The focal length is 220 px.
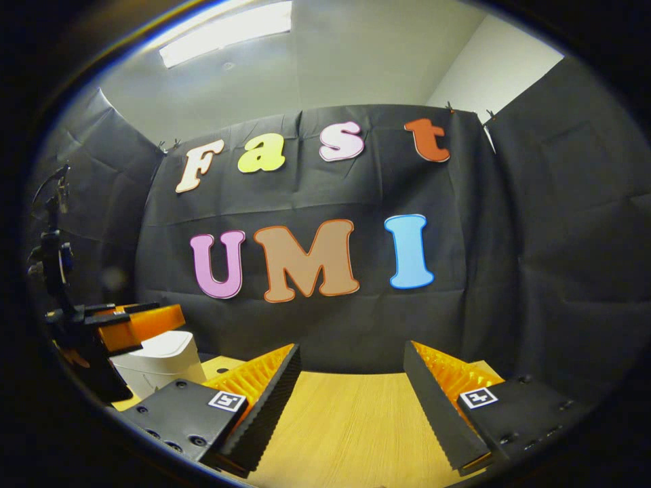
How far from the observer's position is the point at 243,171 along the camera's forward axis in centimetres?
95.5

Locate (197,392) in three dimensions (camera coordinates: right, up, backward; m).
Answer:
(-0.059, -0.070, -0.063)

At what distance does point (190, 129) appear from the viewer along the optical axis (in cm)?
168.1

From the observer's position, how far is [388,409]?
16.56 inches

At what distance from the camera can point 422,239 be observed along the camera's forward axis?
0.747m

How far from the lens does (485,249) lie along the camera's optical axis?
683 millimetres

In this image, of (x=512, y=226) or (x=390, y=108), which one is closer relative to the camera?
(x=512, y=226)

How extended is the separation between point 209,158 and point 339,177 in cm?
69.4

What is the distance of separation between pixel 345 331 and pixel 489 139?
3.882 ft

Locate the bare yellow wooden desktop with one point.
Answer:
[351,434]

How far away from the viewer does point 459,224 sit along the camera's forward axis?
72.4 cm

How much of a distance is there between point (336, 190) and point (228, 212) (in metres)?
0.473

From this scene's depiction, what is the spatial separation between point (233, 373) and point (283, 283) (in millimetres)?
738

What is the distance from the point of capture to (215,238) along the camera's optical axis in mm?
868

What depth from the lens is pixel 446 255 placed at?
0.716 meters

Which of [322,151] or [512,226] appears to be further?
[322,151]

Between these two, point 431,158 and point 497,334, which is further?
point 431,158

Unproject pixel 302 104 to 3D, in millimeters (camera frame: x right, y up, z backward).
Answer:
(-219, 1321, -1517)
